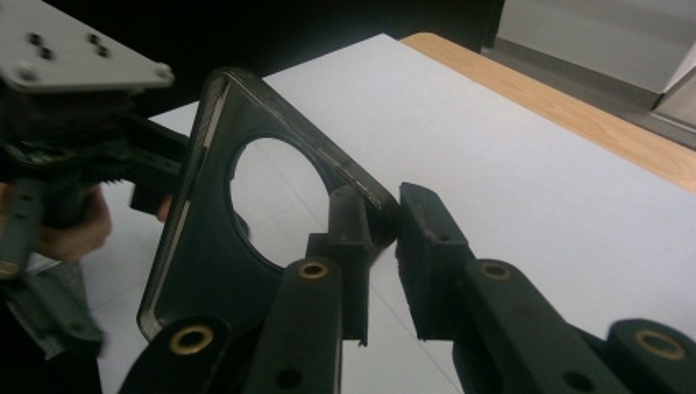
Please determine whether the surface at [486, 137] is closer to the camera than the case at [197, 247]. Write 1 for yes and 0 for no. 0
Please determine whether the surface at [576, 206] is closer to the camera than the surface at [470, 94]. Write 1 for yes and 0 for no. 1
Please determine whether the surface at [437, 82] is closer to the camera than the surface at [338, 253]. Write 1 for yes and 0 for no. 0
